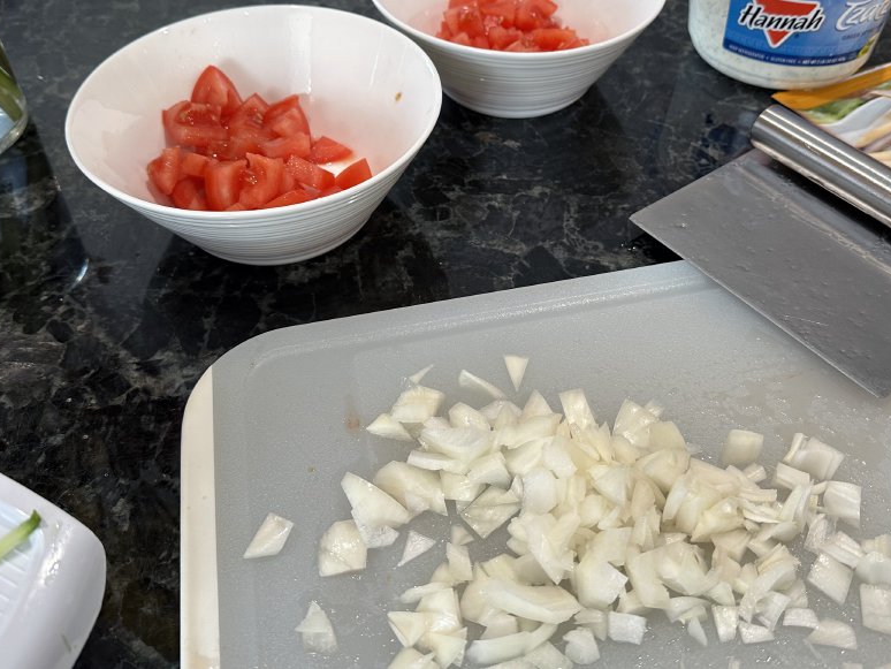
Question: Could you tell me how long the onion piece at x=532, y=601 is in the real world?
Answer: 3.6 cm.

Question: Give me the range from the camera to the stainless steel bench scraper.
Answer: 53.6 cm.

